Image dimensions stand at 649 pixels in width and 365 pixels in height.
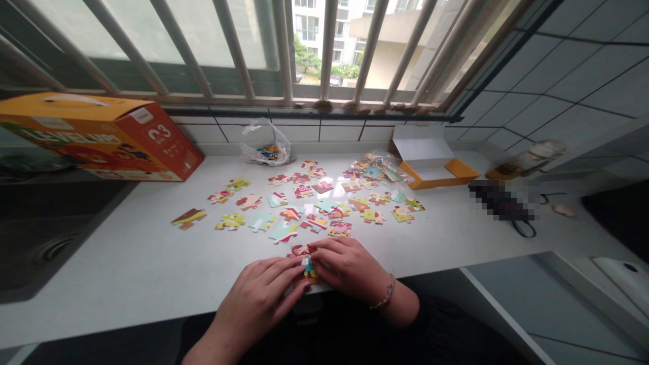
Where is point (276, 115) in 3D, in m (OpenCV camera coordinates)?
(-0.154, -0.262, 0.471)

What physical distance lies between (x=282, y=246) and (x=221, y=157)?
0.445m

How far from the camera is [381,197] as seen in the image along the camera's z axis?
48.1cm

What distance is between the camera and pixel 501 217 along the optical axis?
0.505 m

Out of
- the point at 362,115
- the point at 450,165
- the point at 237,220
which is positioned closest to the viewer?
the point at 237,220

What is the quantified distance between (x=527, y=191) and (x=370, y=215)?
47.0 cm

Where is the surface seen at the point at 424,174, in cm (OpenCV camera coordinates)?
(34.1, -4.1, 58.0)

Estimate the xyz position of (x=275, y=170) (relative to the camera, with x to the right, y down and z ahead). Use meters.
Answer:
(-0.172, -0.053, 0.524)

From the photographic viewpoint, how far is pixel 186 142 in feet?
1.474

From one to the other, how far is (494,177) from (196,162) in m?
0.984

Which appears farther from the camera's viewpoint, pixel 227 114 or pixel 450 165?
pixel 450 165

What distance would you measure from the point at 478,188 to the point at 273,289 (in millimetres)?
691

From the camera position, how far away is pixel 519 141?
610 millimetres

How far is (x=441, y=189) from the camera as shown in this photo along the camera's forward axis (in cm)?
53.4

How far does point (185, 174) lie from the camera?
45.7 centimetres

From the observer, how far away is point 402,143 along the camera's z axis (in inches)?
22.34

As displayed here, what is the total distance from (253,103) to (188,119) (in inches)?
7.43

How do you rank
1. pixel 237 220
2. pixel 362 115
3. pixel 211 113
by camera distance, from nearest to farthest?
pixel 237 220
pixel 211 113
pixel 362 115

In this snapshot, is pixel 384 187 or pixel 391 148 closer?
pixel 384 187

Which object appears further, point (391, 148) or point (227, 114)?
point (391, 148)

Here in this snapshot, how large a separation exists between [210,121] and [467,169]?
830 millimetres

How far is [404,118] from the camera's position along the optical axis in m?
0.550

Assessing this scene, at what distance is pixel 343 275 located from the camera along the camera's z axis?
0.268 meters
